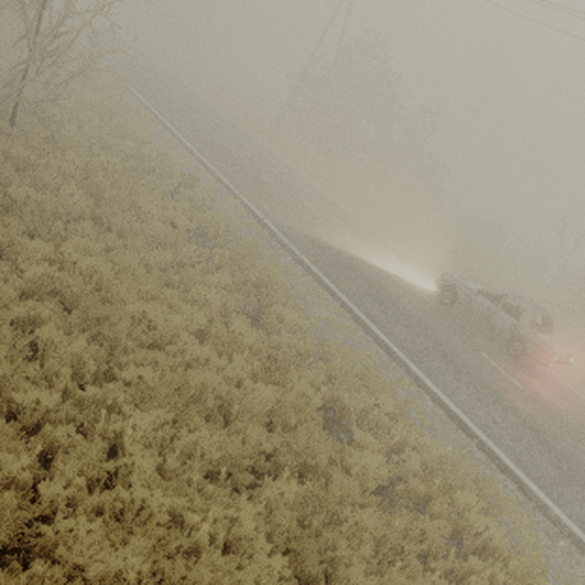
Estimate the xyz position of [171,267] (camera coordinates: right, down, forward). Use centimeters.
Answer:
(-251, -49, 1222)

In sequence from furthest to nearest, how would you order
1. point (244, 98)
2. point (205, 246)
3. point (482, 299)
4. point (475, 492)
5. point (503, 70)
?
point (503, 70) → point (244, 98) → point (482, 299) → point (205, 246) → point (475, 492)

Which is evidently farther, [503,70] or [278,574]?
[503,70]

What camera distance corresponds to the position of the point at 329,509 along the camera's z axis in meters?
7.05

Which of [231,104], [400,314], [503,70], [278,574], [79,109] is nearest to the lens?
[278,574]

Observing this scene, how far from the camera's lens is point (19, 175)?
12597 millimetres

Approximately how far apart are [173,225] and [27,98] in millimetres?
7299

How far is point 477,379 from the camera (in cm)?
1407

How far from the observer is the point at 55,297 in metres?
9.31

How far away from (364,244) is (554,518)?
1257cm

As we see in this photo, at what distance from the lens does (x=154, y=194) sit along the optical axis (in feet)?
47.6

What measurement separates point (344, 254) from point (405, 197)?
837 inches

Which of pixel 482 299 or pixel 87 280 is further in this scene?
pixel 482 299

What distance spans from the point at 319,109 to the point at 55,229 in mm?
30020

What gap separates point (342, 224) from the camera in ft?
74.2

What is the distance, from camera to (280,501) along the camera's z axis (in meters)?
6.60

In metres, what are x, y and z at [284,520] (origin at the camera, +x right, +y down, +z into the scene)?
(-0.11, 2.53, 6.45)

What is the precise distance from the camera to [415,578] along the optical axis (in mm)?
6979

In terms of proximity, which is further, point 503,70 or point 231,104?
point 503,70
